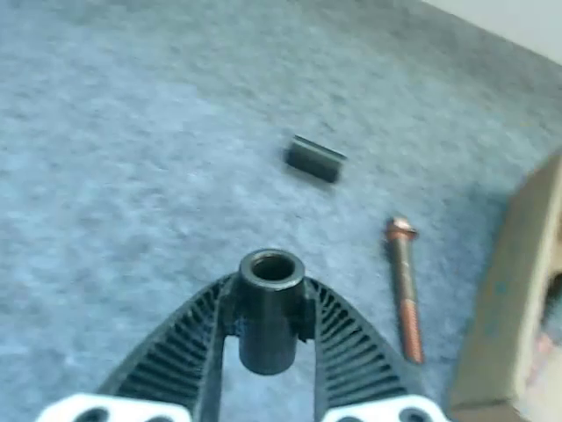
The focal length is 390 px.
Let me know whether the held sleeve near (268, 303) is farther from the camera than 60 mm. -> Yes.
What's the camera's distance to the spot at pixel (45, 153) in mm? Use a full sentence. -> The distance from the camera to the spot at pixel (45, 153) is 221 mm.
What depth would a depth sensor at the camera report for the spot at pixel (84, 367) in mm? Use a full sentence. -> The camera's distance to the spot at pixel (84, 367) comes out to 170 mm.
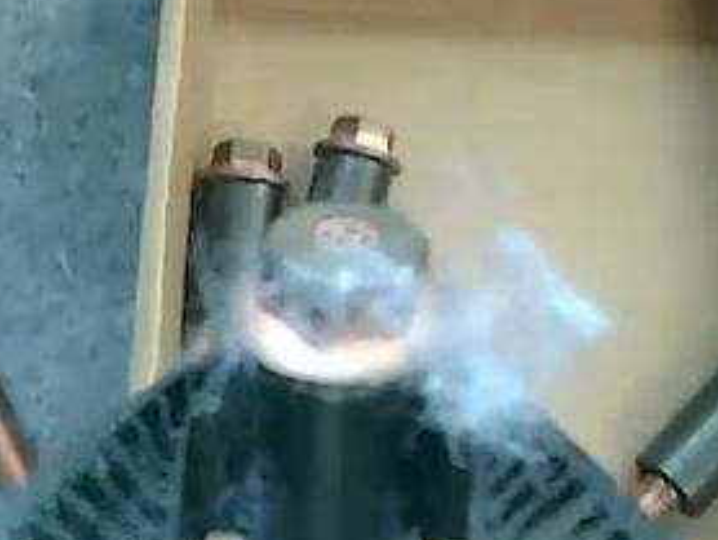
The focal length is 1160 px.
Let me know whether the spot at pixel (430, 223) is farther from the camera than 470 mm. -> No.
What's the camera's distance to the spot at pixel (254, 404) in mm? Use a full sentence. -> The distance from the camera to the spot at pixel (254, 404) is 113 mm.
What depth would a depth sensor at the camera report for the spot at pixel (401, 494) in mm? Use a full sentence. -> The camera's distance to the spot at pixel (401, 494) comes out to 117 mm.
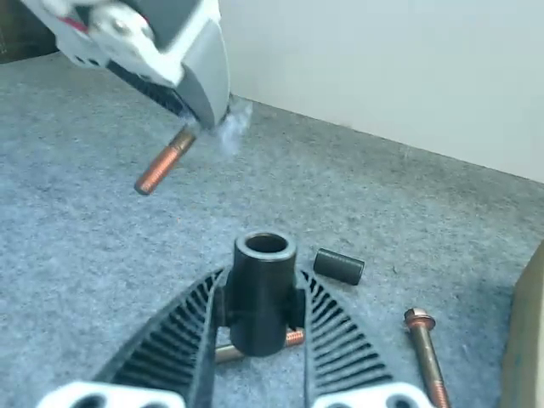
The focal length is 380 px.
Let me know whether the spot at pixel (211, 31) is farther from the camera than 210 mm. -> No.
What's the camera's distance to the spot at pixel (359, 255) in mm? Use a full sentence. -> The distance from the camera to the spot at pixel (359, 255) is 305 mm.
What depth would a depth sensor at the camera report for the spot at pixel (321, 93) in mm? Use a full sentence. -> The camera's distance to the spot at pixel (321, 93) comes out to 490 mm.
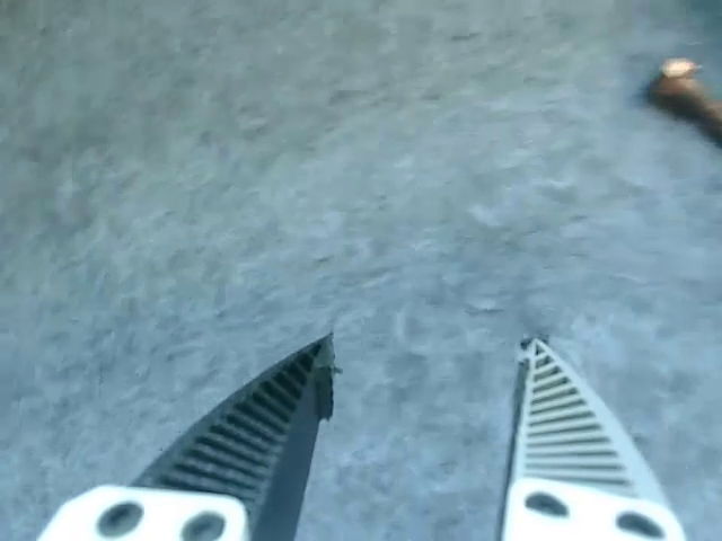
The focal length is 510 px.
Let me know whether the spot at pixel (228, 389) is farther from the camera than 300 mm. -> No.
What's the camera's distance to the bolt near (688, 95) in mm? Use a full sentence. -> The distance from the camera to the bolt near (688, 95) is 208 mm.
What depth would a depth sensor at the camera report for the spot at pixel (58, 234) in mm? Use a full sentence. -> The camera's distance to the spot at pixel (58, 234) comes out to 239 mm.
